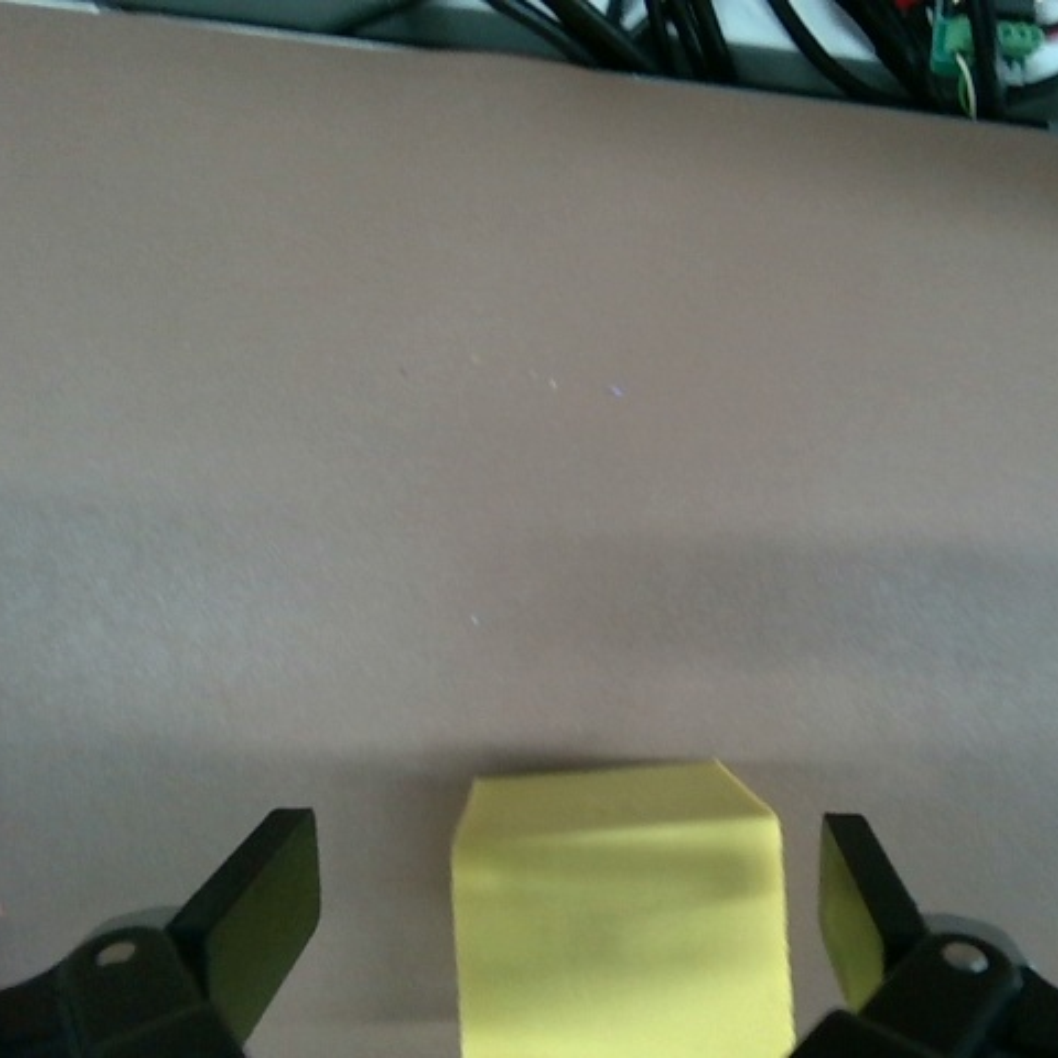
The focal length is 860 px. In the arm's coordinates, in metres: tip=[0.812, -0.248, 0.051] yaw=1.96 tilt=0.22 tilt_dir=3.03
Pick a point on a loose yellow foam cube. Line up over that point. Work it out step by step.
Loose yellow foam cube: at (620, 911)
Going straight down, the gripper lands at: (568, 861)
Error right in the image ≈ 0.009 m
Error up in the image ≈ -0.008 m
Image right, in the arm's axes = (cos(yaw), sin(yaw)) = (cos(1.96), sin(1.96)) = (-0.379, 0.925)
Image up, in the arm's axes = (-sin(yaw), cos(yaw)) = (-0.925, -0.379)
Move = error right * image right + error up * image up = 0.009 * (-0.379, 0.925) + (-0.008) * (-0.925, -0.379) = (0.004, 0.011) m
New position = tip + move = (0.812, -0.248) + (0.004, 0.011) = (0.816, -0.237) m
Distance to move = sqrt(0.004^2 + 0.011^2) = 0.012 m
Lined up before the move (within 0.02 m)? 0.012 < 0.02, so yes
